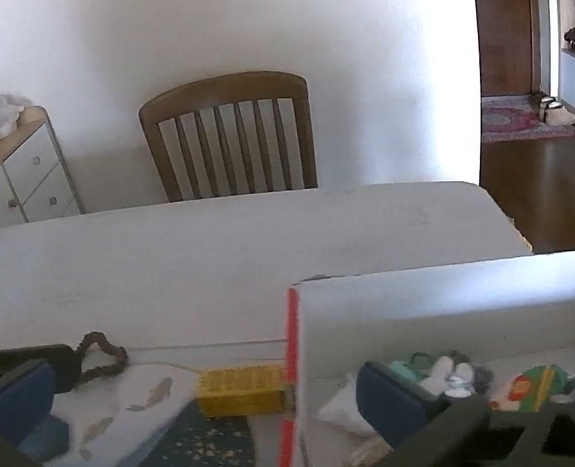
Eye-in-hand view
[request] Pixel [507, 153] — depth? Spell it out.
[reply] two hundred twenty-nine centimetres
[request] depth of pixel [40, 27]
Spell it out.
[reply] one hundred thirteen centimetres
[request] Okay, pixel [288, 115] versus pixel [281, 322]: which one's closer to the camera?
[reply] pixel [281, 322]
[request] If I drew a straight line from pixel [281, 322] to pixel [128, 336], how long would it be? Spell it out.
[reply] sixteen centimetres
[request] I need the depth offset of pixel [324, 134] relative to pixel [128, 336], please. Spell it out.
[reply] eighty-seven centimetres
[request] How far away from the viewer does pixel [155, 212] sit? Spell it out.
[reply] seventy centimetres
